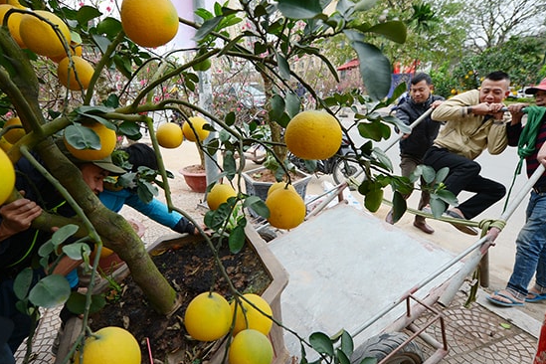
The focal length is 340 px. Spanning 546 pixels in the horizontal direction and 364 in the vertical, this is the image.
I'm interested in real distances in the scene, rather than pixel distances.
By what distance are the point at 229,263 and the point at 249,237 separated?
0.15 m

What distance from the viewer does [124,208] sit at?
4762 mm

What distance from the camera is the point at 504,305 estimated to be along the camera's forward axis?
2572 millimetres

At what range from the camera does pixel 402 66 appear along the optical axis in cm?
1638

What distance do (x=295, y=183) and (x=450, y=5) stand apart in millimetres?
18746

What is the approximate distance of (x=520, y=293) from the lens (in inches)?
104

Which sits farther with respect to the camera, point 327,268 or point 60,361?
point 327,268

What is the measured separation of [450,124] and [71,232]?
10.4 feet

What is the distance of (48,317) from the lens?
2529 mm

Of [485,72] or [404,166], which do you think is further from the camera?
[485,72]

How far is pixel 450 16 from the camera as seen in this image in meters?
18.4

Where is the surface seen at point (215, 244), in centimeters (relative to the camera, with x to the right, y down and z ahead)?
(-30, 32, 172)

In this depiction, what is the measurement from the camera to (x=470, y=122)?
2.96 m

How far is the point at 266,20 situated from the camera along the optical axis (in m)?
0.79

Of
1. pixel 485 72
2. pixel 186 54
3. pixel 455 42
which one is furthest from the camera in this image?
pixel 455 42

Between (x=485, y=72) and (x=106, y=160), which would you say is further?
(x=485, y=72)

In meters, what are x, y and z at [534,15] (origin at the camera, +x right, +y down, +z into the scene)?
(15.78, -10.10, 21.65)

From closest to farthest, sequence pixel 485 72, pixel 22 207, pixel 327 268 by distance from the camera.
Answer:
pixel 22 207
pixel 327 268
pixel 485 72

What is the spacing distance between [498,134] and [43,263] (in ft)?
10.2

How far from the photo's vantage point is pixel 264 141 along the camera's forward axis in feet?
3.37

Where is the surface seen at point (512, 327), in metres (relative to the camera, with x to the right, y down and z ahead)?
(1.62, 0.99, 2.39)

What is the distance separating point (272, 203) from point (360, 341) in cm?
104

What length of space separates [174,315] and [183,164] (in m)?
6.24
